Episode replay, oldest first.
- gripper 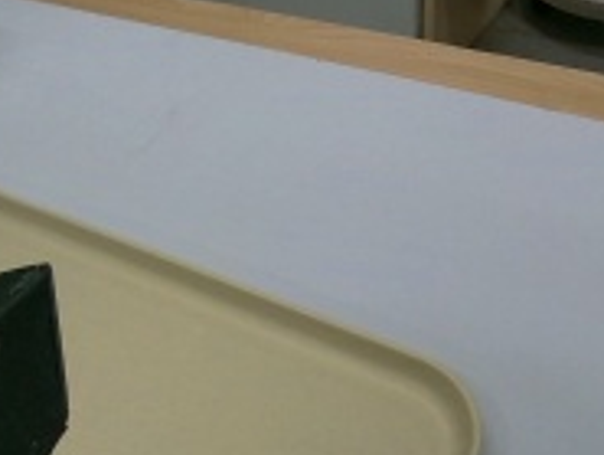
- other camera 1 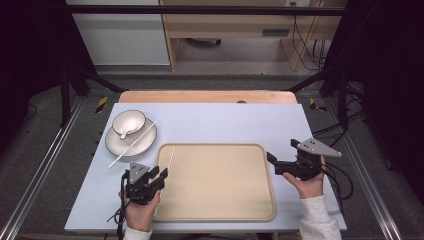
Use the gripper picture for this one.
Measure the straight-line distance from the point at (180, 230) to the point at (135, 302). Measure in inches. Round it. Around 2 inches.
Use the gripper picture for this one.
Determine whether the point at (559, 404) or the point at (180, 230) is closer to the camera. The point at (559, 404).
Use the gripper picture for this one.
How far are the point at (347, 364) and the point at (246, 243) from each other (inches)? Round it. Around 4 inches.
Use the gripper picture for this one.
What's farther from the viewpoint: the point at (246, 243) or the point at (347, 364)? The point at (246, 243).
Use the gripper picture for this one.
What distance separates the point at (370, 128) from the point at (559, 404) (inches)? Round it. Around 8 inches.
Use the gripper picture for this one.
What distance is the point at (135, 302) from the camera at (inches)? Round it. Around 12 inches.
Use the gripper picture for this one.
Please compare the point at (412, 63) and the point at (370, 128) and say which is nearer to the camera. The point at (370, 128).
